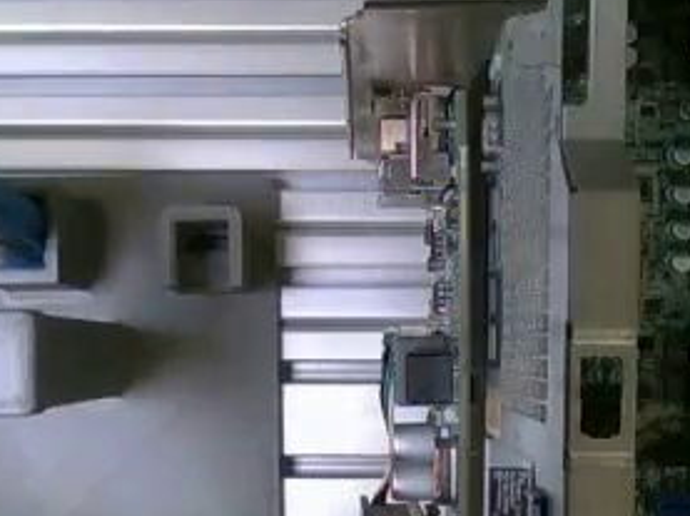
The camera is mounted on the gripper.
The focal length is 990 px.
distance camera to the point at <66, 327>: 304 mm.
the point at <626, 285> distance to camera: 237 mm.
the point at <566, 444> distance from lens: 236 mm.
the point at <536, 185> depth value: 283 mm.
the point at <165, 220>-the point at <556, 395> closer to camera: The point at <556, 395>.
depth at the point at <180, 310>: 403 mm.
true distance the point at <536, 185> to the point at <180, 310>: 176 mm.
